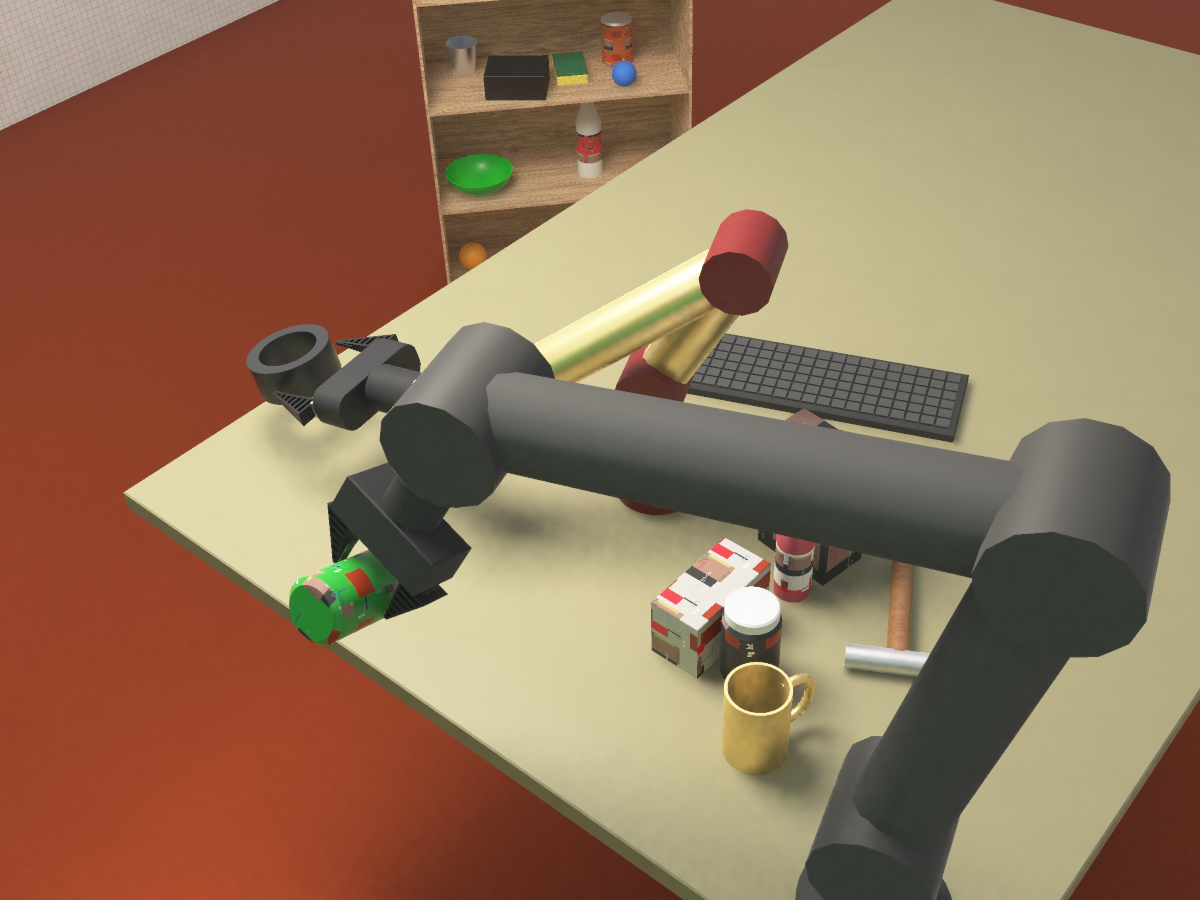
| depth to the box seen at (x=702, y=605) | 1.48 metres |
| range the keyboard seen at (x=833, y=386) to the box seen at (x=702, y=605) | 0.48 metres |
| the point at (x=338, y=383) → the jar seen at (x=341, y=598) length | 0.51 metres |
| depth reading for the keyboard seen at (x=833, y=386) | 1.85 metres |
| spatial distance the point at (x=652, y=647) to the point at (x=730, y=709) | 0.18 metres |
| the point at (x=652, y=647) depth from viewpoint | 1.53 metres |
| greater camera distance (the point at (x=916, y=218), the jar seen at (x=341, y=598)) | the point at (x=916, y=218) |
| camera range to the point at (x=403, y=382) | 1.64 metres |
